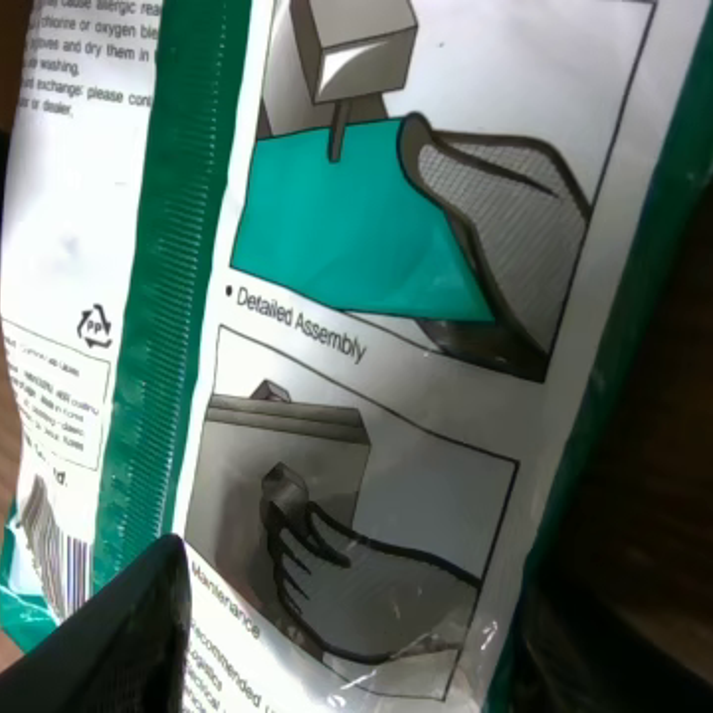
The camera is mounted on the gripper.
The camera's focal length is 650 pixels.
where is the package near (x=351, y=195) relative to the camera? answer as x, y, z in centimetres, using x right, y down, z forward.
(0.3, -2.1, 8.4)
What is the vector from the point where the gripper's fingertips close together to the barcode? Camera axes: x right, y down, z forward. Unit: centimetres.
(-5.4, 0.6, 3.5)
